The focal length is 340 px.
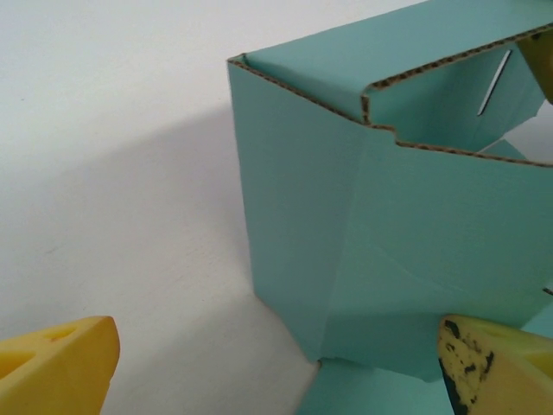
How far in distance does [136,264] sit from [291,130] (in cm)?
10.1

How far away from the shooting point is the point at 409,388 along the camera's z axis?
129mm

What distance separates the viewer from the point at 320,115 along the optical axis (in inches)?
2.60

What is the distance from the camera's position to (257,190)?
0.330 ft

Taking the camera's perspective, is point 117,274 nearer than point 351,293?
No

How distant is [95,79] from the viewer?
0.190 metres

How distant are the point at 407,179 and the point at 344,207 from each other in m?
0.015

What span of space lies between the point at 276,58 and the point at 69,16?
208 millimetres

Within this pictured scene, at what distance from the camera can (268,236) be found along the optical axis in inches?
4.33

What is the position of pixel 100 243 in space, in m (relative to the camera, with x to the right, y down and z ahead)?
(-0.074, 0.015, 0.145)

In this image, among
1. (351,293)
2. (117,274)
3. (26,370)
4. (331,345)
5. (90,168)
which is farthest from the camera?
(90,168)

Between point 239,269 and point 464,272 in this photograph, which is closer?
point 464,272

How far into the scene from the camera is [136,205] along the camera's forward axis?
0.157 meters

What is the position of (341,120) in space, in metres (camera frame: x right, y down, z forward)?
(0.013, -0.016, 0.063)

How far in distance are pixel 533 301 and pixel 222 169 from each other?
137 millimetres

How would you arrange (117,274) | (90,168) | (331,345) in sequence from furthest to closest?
(90,168) → (117,274) → (331,345)

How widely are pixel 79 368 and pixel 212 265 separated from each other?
77 mm

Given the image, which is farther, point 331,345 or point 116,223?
point 116,223

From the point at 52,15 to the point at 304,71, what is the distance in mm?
223

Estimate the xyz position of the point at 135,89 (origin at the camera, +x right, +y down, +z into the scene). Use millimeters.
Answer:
(-79, -67, 191)

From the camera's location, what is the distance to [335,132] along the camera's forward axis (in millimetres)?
65

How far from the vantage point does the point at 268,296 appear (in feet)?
0.448

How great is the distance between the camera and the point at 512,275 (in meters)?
0.067
